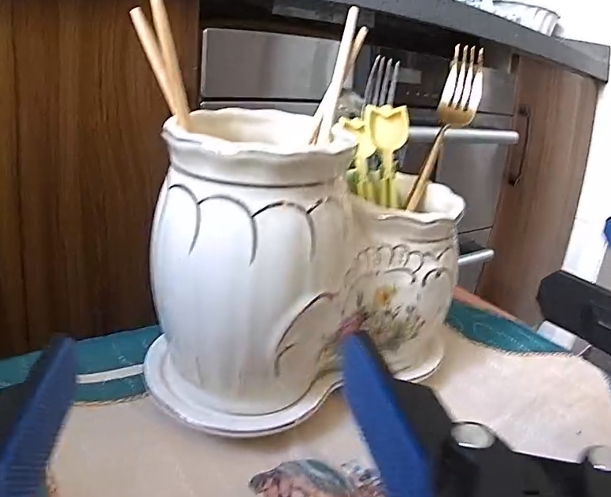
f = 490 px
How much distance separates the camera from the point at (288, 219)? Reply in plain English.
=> Close to 185mm.
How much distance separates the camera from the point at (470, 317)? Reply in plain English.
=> Close to 380mm.
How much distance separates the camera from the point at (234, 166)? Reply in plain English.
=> Close to 177mm.
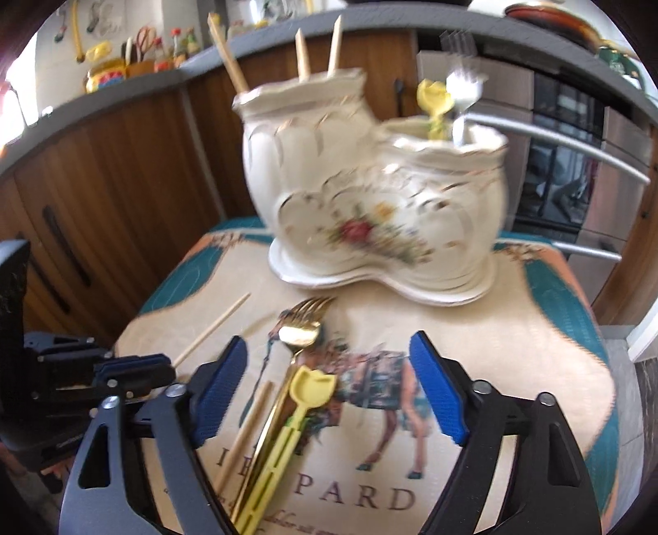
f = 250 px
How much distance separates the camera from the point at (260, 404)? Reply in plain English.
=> Close to 137mm.
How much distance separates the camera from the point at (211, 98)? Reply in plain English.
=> Close to 396mm.
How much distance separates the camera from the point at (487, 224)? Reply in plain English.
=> Close to 118mm.
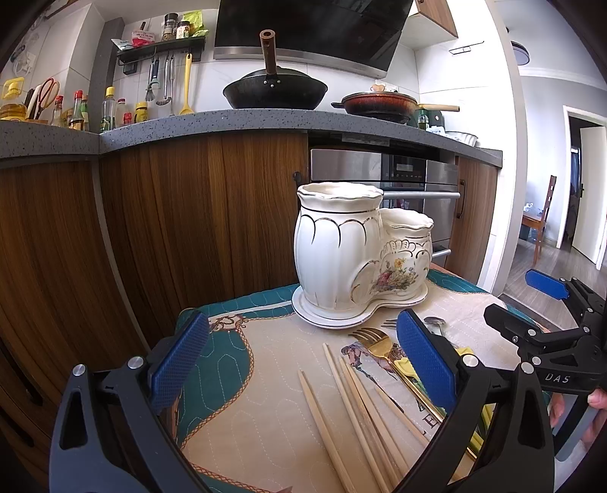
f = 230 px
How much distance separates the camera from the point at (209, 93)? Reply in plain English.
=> Close to 789mm.
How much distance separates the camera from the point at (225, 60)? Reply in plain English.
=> Close to 747mm.
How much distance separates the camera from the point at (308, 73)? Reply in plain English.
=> Close to 901mm.
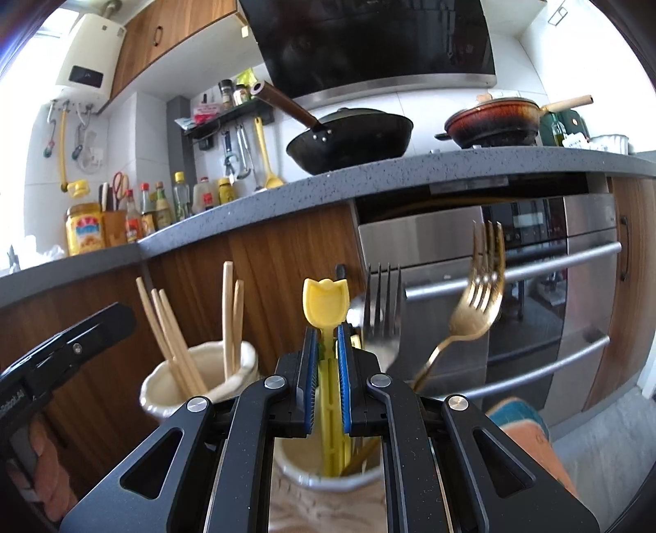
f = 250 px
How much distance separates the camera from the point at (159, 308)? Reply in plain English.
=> Close to 156mm.
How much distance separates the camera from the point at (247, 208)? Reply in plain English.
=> Close to 368mm.
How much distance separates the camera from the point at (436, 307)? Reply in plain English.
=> Close to 375mm.
